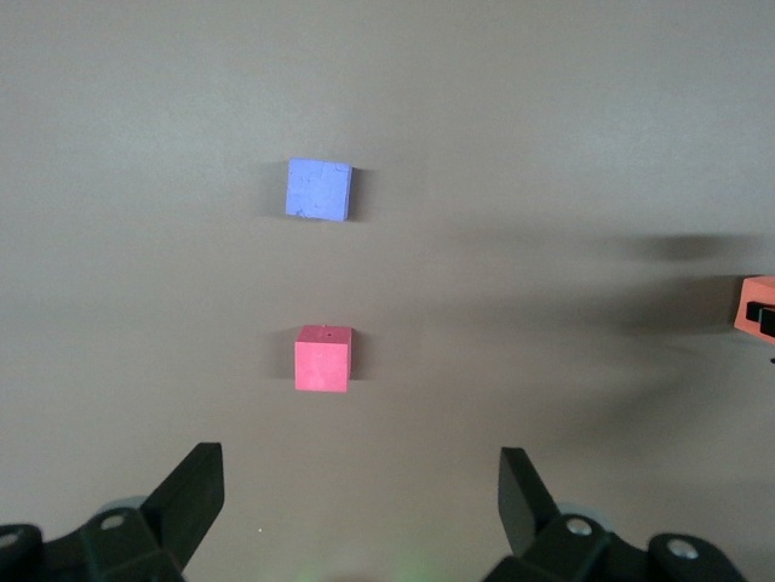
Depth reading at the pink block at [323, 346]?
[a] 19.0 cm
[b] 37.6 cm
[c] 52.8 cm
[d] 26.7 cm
[c]
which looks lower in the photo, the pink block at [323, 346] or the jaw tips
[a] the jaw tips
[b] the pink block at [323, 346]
[a]
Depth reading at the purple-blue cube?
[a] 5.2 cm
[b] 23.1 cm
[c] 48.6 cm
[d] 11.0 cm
[c]
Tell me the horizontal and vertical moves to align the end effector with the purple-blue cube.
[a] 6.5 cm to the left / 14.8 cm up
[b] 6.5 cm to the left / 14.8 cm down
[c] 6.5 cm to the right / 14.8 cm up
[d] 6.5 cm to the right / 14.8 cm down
[a]
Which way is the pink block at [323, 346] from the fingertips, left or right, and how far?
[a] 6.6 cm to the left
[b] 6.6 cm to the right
[a]
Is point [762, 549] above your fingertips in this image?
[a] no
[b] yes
[a]
